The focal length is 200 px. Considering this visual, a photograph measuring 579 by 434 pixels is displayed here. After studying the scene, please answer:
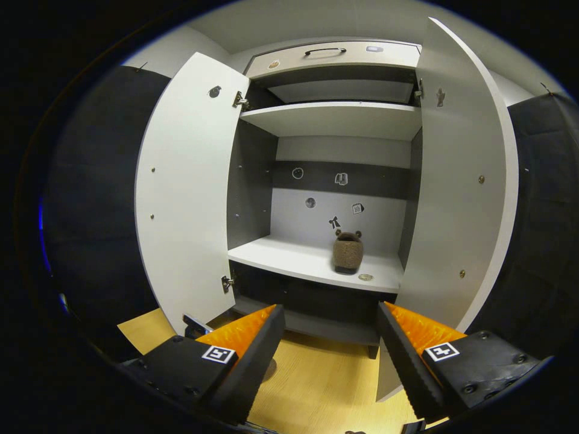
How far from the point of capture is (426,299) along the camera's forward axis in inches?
7.67

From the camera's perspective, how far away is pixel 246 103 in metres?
0.466

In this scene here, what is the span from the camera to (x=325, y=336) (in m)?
0.390

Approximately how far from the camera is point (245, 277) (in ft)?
1.997

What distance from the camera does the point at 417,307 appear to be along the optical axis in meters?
0.215

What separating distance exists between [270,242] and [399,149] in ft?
1.942

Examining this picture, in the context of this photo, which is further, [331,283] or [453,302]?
[331,283]

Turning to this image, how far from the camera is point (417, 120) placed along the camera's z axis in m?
0.339

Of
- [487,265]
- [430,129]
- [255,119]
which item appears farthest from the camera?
[255,119]

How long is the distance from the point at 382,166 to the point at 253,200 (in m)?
0.464

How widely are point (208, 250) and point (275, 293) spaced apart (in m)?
0.286

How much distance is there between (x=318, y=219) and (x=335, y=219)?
2.52 inches

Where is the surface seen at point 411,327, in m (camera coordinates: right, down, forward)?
(0.070, 0.078, 0.081)

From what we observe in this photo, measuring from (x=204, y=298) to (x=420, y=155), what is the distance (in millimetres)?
710

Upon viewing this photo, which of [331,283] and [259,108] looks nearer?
[331,283]

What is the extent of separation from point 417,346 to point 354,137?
701 mm

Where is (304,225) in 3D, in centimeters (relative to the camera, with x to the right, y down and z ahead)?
(5.6, 3.5, 73.0)

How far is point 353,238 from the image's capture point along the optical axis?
1.738 ft

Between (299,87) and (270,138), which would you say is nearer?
(299,87)

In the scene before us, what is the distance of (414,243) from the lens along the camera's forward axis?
315mm

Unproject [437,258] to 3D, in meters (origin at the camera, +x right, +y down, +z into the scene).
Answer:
(0.195, 0.064, 0.194)

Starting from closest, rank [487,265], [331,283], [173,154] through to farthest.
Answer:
[487,265] < [173,154] < [331,283]

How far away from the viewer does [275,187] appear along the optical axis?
762 millimetres
